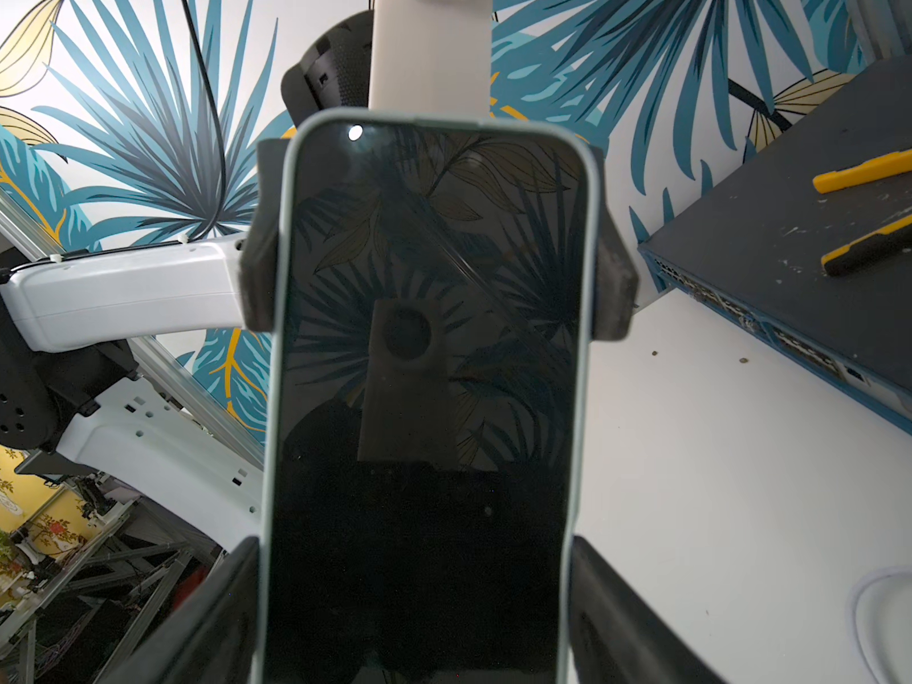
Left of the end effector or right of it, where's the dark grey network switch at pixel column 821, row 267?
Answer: Right, judging by the image.
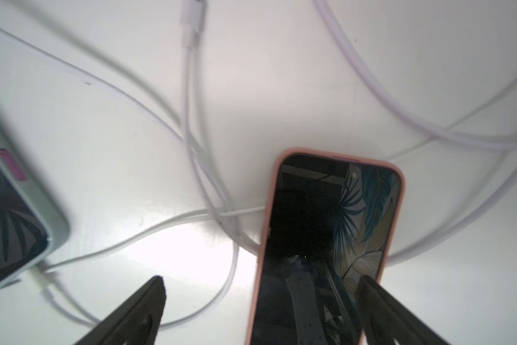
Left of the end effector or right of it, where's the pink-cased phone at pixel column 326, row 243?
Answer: Right, judging by the image.
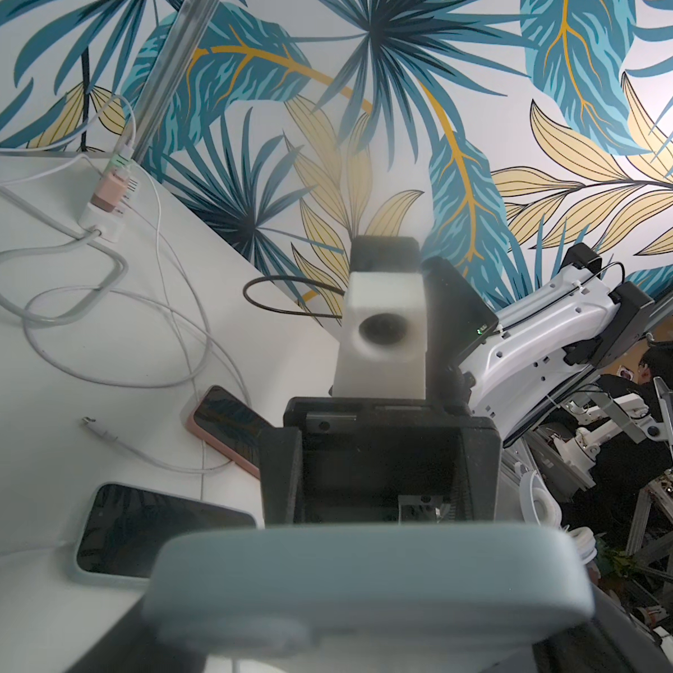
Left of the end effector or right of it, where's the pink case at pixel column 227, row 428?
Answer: Left, judging by the image.
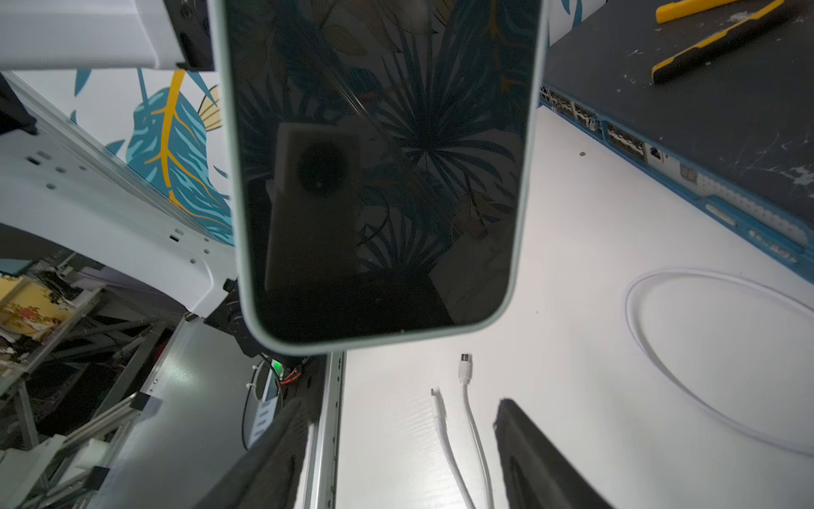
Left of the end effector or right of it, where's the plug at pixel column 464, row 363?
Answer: Right, judging by the image.
